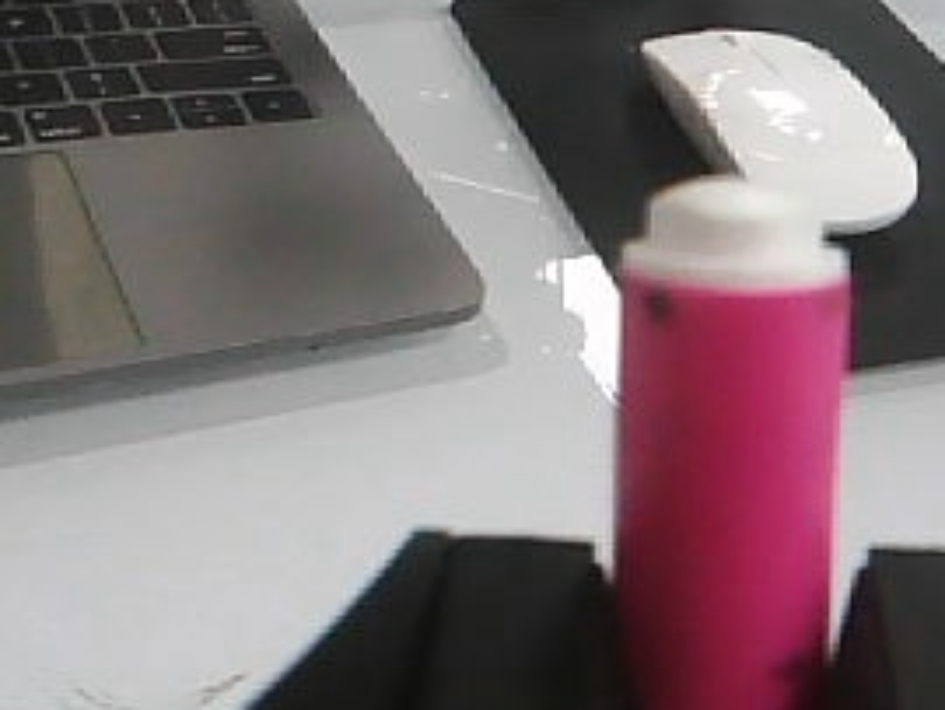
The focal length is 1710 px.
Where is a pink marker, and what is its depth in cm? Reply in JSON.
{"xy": [733, 288], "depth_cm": 10.1}
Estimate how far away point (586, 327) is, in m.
0.443
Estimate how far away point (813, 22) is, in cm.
60.7
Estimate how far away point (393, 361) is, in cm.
41.8
